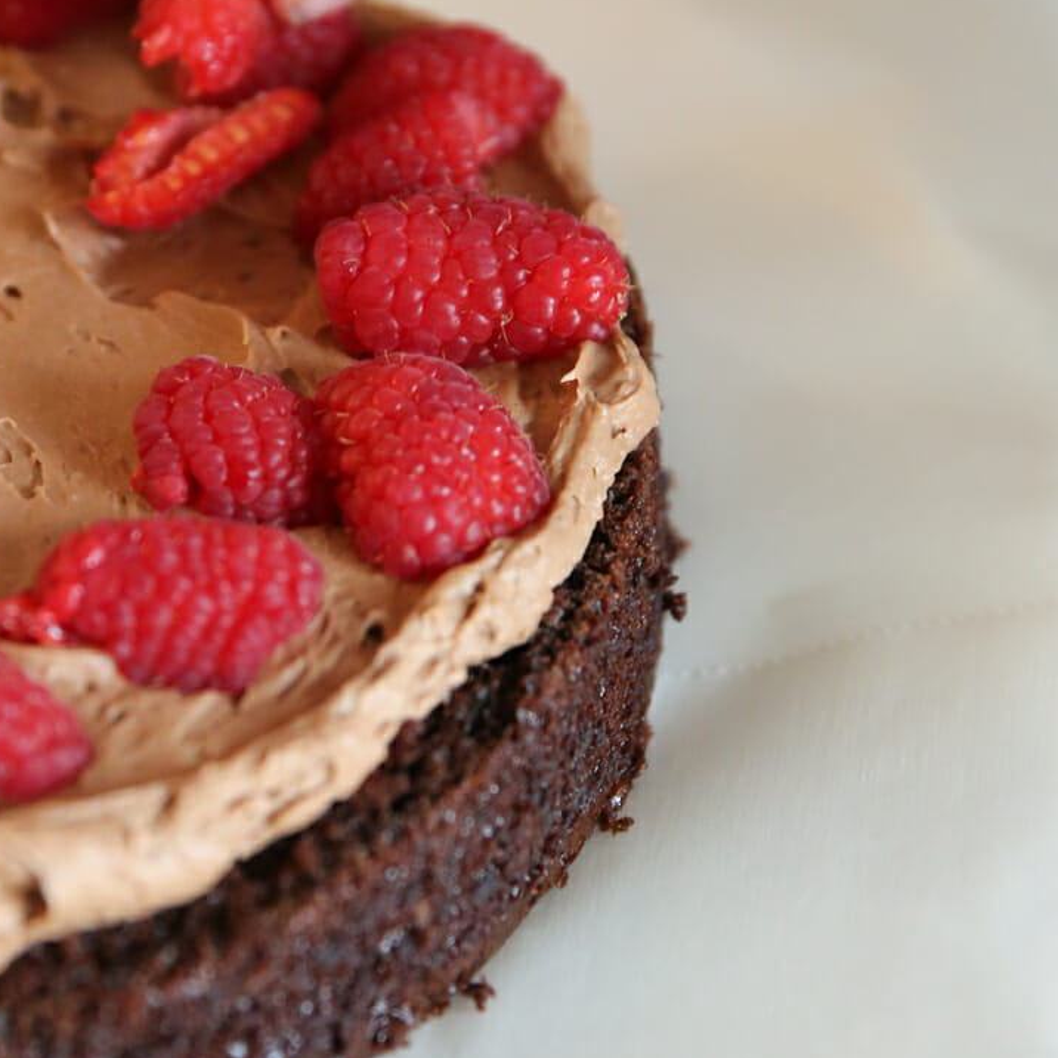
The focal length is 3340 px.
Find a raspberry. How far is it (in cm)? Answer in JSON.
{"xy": [469, 280], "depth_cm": 27.2}
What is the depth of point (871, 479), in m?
0.312
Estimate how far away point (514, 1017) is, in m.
0.264
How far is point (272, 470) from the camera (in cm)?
25.7
